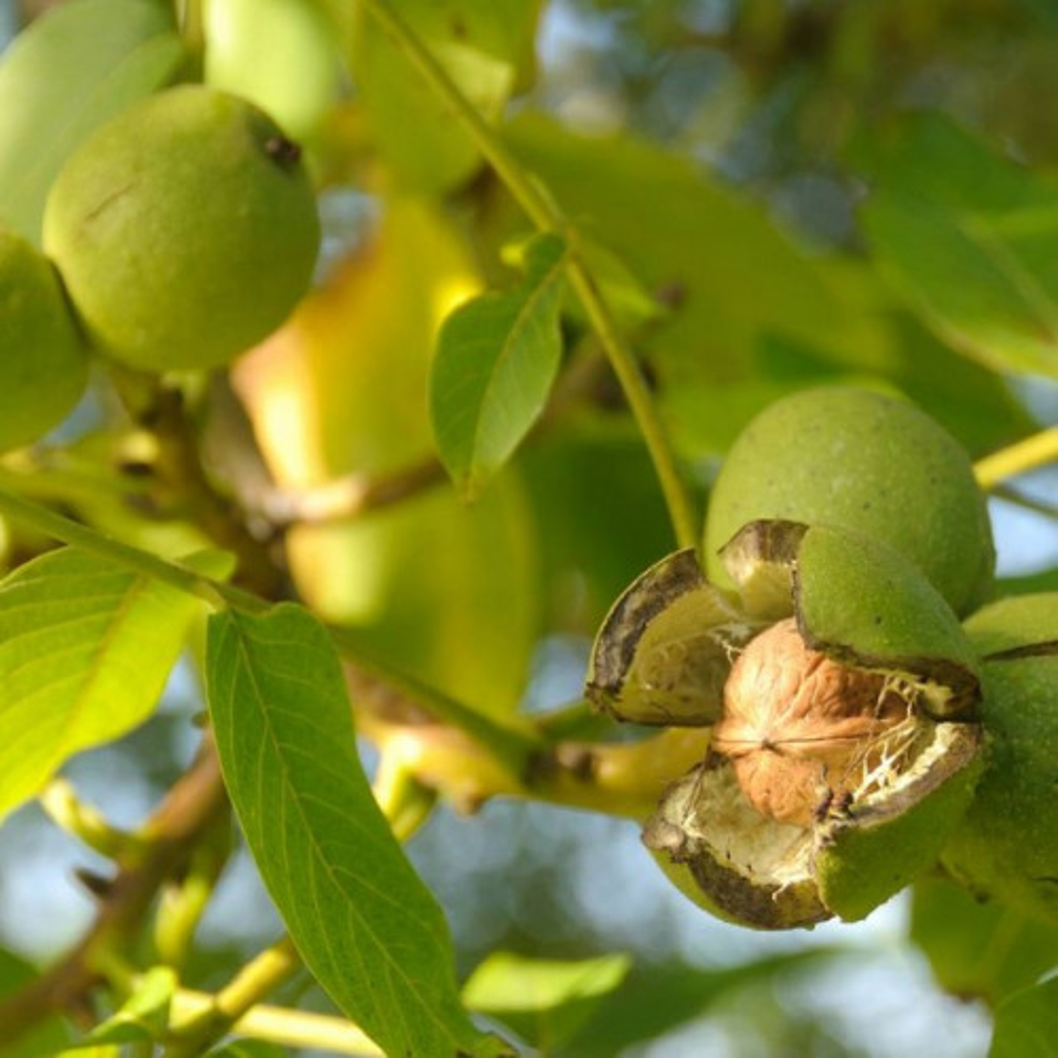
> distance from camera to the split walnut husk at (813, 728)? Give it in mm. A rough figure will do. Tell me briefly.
I'd estimate 412 mm.
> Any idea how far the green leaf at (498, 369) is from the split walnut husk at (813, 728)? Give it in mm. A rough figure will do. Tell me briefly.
I'd say 89 mm.
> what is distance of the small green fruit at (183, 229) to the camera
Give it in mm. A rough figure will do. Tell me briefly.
Looks like 463 mm.
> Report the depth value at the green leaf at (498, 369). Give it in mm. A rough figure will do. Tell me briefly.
467 mm, roughly.
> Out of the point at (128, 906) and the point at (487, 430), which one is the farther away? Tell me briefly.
the point at (128, 906)
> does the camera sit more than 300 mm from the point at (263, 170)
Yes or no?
yes
